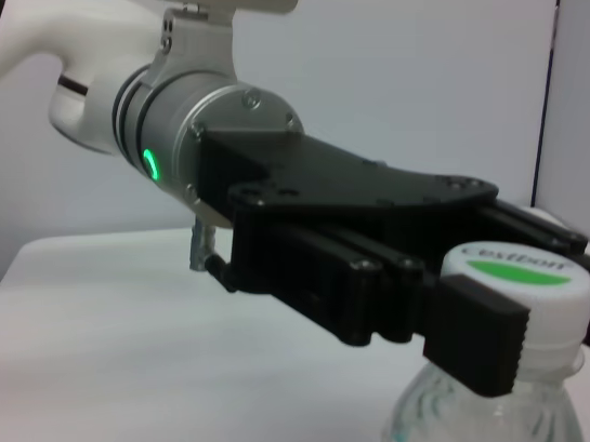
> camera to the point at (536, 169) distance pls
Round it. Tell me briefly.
32 in from the camera.
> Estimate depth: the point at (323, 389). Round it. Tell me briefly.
Roughly 19 in.
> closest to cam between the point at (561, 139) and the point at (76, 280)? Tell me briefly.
Looks like the point at (76, 280).
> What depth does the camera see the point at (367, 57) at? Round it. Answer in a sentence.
Its depth is about 28 in.
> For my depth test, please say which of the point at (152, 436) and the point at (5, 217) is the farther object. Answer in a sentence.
The more distant is the point at (5, 217).
